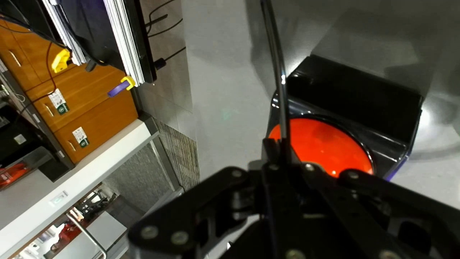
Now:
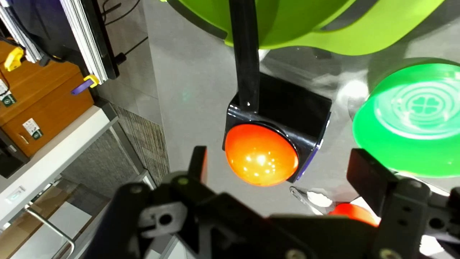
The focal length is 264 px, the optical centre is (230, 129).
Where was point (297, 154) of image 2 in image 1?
[371, 163]
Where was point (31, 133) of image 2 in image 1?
[78, 141]
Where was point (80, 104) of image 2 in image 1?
[125, 117]
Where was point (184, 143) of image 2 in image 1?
[216, 153]
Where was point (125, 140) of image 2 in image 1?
[163, 156]
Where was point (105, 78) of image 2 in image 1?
[141, 81]
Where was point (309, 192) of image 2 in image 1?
hidden
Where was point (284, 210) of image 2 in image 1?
hidden
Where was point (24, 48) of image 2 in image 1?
[71, 50]
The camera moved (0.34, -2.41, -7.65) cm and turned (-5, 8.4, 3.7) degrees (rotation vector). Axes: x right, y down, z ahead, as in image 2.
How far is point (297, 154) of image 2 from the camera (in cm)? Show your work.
In image 1: (371, 163)
Lens distortion: small
Without the rotation = (371, 163) rotated by (5, -8.4, -3.7) degrees = (325, 131)
Disparity in x = 325 − 297 = 28 px
Pixels from centre = 325 − 230 = 95 px
Depth = (focal length × move right − pixels from centre × move ahead) ÷ disparity = (264 × 0.34 − 95 × (-7.65)) ÷ 28 = (89.76 − (-726.75)) ÷ 28 = 816.51 ÷ 28 = 29.2 cm
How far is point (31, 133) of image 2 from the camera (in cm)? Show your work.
In image 1: (78, 141)
Lens distortion: small
Without the rotation = (78, 141) rotated by (5, -8.4, -3.7) degrees = (22, 130)
Disparity in x = 22 − 31 = -9 px, too small to triangulate
Depth by eye ≈ 192.9 cm
